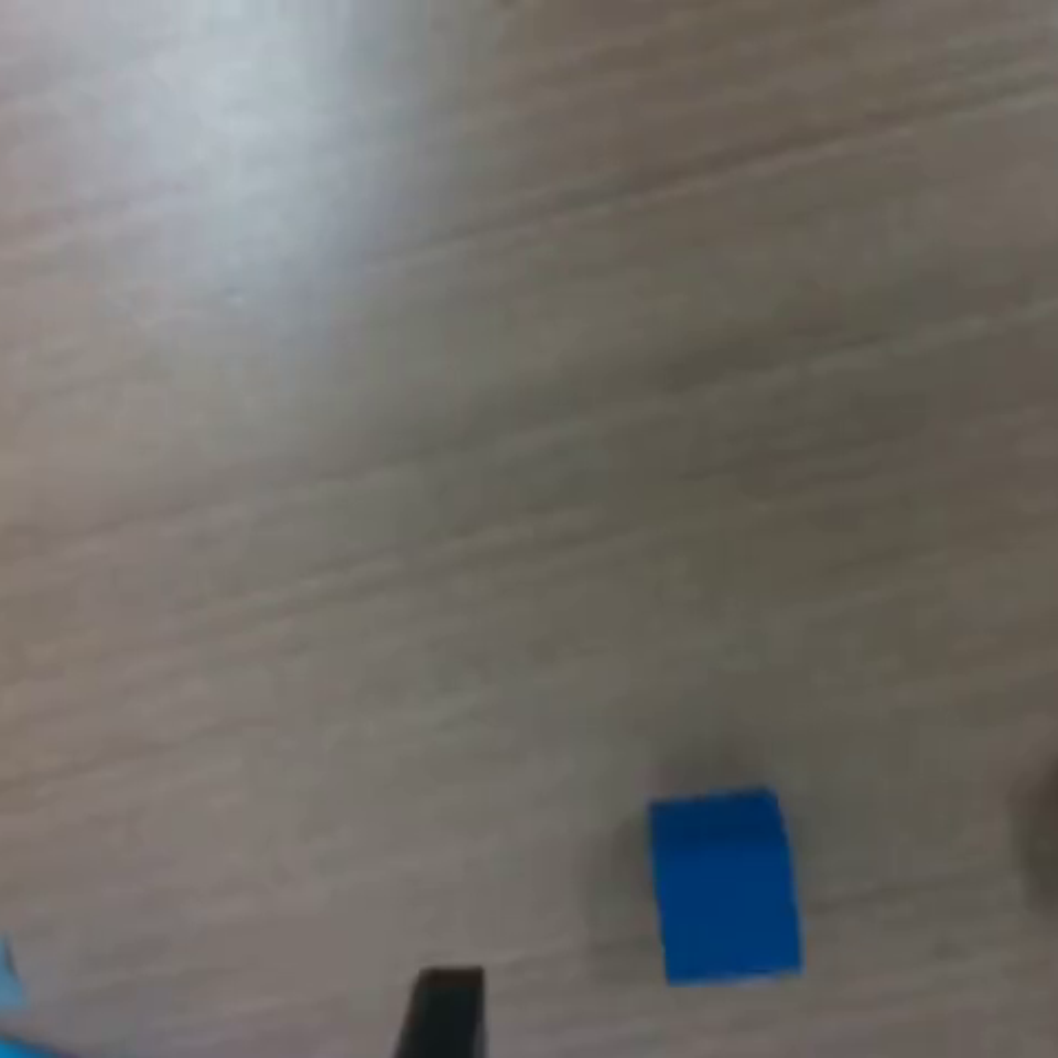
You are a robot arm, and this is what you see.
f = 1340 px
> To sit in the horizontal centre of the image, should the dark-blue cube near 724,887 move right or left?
left
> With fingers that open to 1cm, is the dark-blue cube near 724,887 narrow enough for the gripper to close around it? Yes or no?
no
